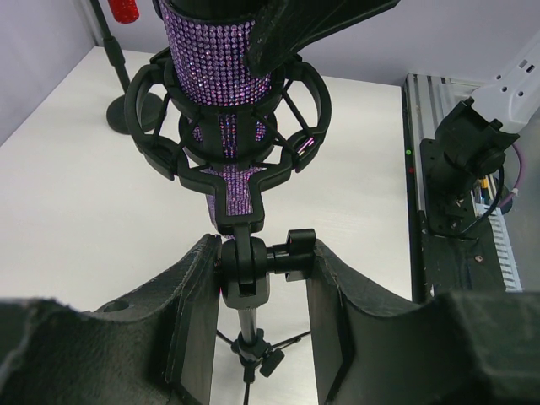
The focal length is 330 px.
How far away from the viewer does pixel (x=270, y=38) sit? Approx. 108 mm
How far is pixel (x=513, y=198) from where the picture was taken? Approx. 526 mm
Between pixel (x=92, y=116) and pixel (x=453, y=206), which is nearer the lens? Pixel (x=453, y=206)
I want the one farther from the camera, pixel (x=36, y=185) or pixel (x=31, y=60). Pixel (x=31, y=60)
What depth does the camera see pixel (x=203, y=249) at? Approx. 122 mm
